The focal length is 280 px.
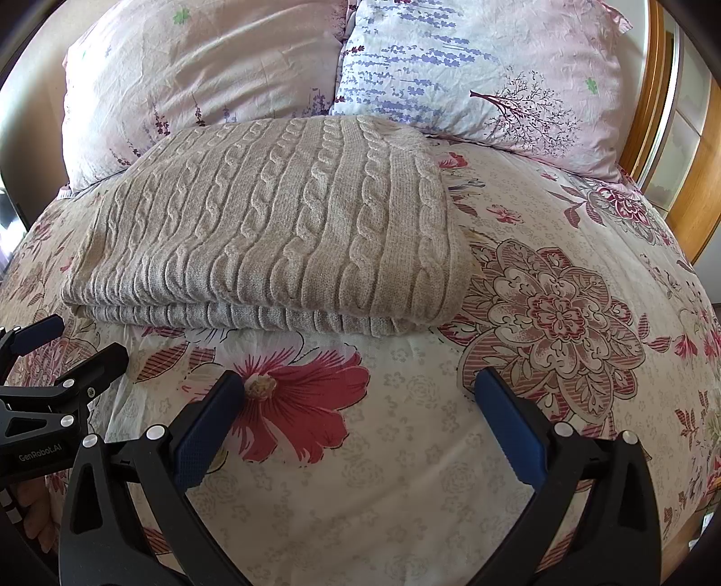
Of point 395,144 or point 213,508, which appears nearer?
point 213,508

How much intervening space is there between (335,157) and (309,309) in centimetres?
9.5

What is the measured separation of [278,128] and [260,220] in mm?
102

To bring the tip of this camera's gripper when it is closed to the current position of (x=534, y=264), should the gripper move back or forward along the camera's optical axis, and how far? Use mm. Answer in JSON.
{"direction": "forward", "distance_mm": 30}

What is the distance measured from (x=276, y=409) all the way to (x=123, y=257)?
0.417ft

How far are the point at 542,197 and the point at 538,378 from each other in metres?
0.196

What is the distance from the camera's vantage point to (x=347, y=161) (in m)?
0.144

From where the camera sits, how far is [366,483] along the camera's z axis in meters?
0.086

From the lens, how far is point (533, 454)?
5.9 cm

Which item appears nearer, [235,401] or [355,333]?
[235,401]

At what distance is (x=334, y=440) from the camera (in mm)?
97

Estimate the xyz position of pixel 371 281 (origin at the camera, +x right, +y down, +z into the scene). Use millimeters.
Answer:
(4, -4, 101)

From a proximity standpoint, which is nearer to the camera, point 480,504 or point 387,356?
point 480,504

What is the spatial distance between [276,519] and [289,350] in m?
0.076

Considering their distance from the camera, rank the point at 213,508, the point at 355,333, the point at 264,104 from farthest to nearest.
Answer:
the point at 264,104 → the point at 355,333 → the point at 213,508

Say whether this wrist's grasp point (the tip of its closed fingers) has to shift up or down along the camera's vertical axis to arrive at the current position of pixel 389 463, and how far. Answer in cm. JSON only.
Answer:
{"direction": "down", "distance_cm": 2.8}

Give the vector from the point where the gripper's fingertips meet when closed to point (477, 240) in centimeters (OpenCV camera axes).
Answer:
(7.8, -7.2, 4.2)

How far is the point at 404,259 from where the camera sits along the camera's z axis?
0.347ft

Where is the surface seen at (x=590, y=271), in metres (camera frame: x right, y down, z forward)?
(0.175, -0.016, 0.155)

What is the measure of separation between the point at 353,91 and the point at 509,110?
0.177 m

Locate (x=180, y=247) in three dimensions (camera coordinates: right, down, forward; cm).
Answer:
(-8.6, -2.2, 11.2)

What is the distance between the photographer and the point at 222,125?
7.54 inches

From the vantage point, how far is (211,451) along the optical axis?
2.90 inches

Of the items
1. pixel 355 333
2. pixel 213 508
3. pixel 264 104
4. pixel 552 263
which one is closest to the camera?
pixel 213 508

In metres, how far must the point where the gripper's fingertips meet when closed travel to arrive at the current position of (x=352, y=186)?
0.089

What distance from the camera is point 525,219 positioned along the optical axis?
191mm

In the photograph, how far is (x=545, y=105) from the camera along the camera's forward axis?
205 mm
